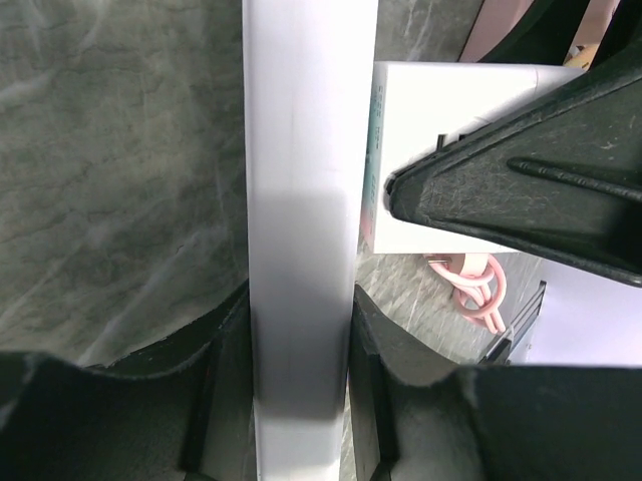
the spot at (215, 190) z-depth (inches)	6.0
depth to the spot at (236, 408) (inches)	4.0
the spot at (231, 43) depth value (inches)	5.5
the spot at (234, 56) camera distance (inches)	5.6
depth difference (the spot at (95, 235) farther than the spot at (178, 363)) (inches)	2.0
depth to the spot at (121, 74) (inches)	4.6
